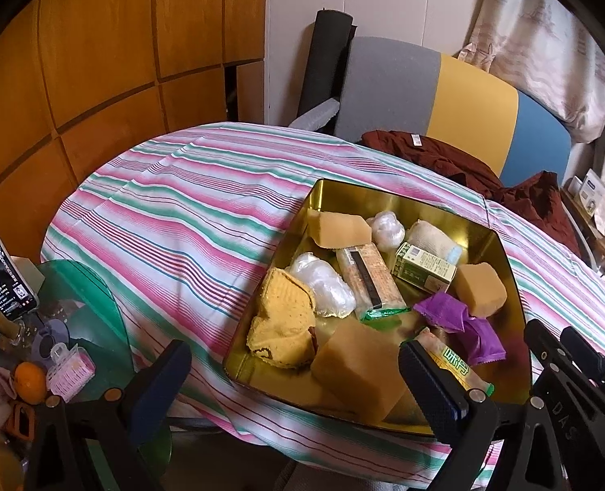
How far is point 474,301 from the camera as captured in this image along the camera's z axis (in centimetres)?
21.2

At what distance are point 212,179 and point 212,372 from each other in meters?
0.330

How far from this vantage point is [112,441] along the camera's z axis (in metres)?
0.035

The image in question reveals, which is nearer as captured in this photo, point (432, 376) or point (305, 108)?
point (432, 376)

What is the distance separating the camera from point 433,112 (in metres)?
0.794

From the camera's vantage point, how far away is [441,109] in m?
0.772

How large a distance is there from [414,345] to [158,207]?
1.269 ft

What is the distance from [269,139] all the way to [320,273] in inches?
16.78

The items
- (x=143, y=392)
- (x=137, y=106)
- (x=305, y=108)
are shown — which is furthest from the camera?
(x=305, y=108)

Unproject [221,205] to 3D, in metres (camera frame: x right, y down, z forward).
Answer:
(-0.120, -0.061, 0.356)

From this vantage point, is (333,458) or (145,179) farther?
(145,179)

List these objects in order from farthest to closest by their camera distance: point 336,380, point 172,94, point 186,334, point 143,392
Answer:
point 172,94 > point 186,334 > point 336,380 > point 143,392

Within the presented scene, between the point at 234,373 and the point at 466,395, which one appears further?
the point at 234,373

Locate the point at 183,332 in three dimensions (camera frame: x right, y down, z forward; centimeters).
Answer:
(-11.5, 8.3, 20.9)

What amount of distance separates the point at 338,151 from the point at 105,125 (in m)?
0.639

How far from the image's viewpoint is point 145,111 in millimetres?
595

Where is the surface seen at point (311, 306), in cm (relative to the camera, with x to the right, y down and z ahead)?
(0.7, 5.0, 19.9)

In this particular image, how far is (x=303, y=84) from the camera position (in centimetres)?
102.0

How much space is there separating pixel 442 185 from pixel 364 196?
249mm

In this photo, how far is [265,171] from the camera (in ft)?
1.398

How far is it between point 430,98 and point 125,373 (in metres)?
1.164

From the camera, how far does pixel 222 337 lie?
213 millimetres

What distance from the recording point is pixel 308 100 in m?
1.036
